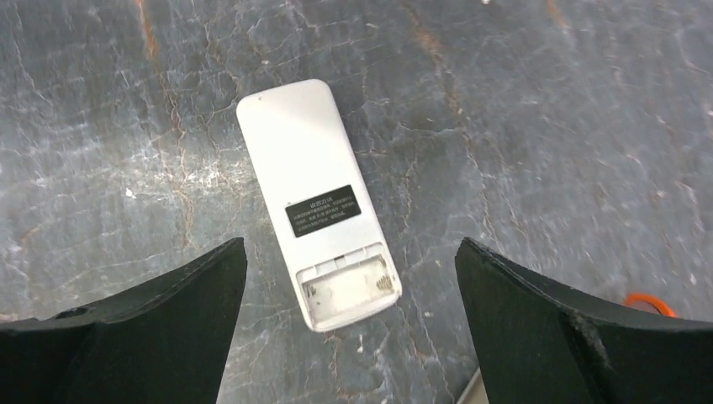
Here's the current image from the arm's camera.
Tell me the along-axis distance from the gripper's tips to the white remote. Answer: Roughly 3.4 centimetres.
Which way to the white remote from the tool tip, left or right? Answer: Left.
